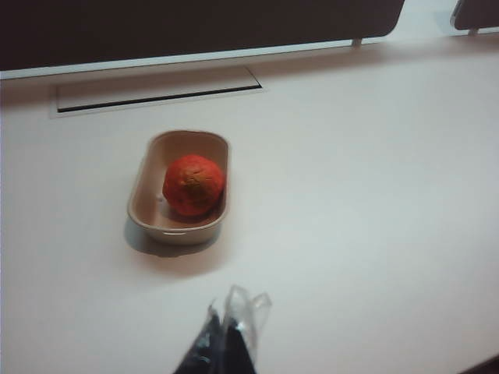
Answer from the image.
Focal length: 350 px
> With 16 cm more along my pointing direction, would I still be short of the lunchbox near 150,210?
yep
> Figure out whether the lunchbox near 150,210 lies left or right of the hand.
Hmm, left.
